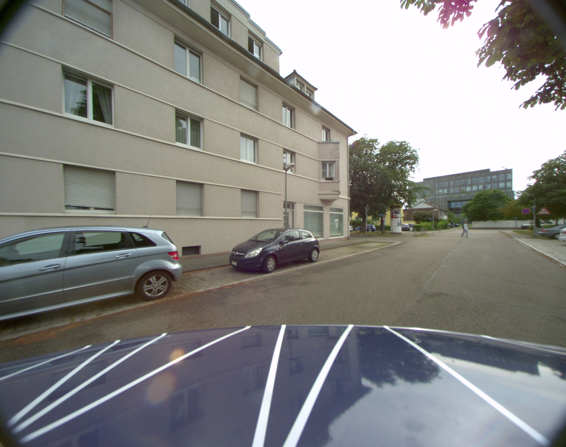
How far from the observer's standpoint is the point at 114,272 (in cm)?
374

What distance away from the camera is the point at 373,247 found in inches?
552

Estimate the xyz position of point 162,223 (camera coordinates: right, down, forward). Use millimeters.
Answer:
(-4810, -83, 7865)

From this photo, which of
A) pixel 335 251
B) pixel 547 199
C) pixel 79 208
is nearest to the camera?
pixel 79 208

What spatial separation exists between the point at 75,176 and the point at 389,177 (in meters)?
26.9

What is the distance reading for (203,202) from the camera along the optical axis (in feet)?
29.6

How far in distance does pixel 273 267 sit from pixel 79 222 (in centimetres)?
624

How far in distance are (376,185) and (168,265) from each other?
2569 centimetres

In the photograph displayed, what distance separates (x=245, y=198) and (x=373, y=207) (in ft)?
75.1

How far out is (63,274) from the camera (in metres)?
3.31

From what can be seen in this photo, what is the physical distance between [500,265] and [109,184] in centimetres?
1523

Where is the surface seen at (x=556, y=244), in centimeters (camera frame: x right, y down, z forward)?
(2054, 144, 1497)

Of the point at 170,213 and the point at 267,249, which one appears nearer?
the point at 267,249

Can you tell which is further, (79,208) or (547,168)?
(547,168)

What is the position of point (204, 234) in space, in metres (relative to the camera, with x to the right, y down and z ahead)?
(-3.61, 0.38, 9.01)

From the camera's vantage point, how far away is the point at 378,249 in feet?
42.9

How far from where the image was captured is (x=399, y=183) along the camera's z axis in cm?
2546

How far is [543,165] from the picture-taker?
72.0 feet

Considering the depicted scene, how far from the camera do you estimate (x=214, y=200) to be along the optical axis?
30.6ft

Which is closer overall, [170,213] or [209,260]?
[170,213]

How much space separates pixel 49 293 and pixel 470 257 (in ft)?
48.6

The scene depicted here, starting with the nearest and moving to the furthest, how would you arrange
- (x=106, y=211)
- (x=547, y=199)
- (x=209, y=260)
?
1. (x=106, y=211)
2. (x=209, y=260)
3. (x=547, y=199)

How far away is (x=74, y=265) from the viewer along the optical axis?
338cm
